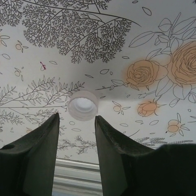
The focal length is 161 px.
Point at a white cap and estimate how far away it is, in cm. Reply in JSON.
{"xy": [82, 105], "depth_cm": 16.9}
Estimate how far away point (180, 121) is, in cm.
16.4
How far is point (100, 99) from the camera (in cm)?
16.6
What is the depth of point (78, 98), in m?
0.167
